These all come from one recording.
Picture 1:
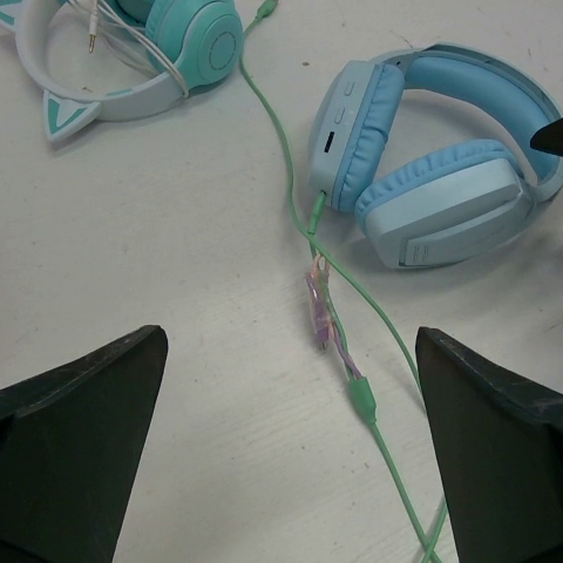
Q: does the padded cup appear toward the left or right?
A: Right.
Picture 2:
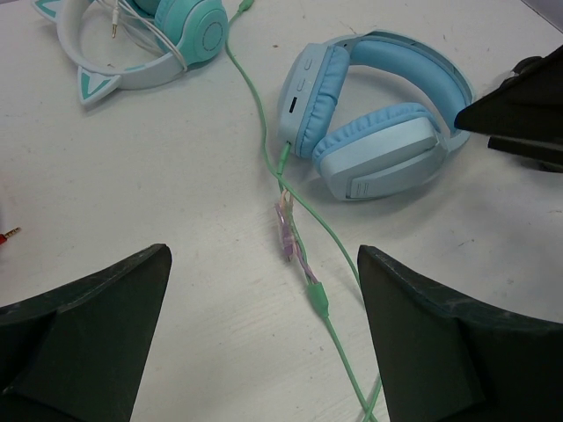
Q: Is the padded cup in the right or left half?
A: Right.
